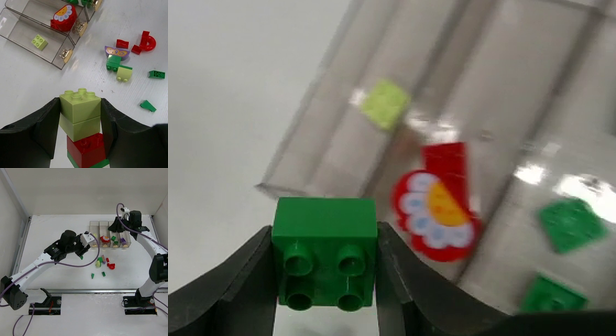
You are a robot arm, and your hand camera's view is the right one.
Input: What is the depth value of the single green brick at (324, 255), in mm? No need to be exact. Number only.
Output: 129
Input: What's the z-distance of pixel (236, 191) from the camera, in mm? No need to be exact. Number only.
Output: 408
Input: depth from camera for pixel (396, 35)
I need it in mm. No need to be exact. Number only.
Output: 375
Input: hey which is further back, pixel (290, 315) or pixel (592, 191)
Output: pixel (290, 315)
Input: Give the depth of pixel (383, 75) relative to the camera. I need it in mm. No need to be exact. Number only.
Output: 373
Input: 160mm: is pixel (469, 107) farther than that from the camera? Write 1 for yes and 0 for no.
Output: 1
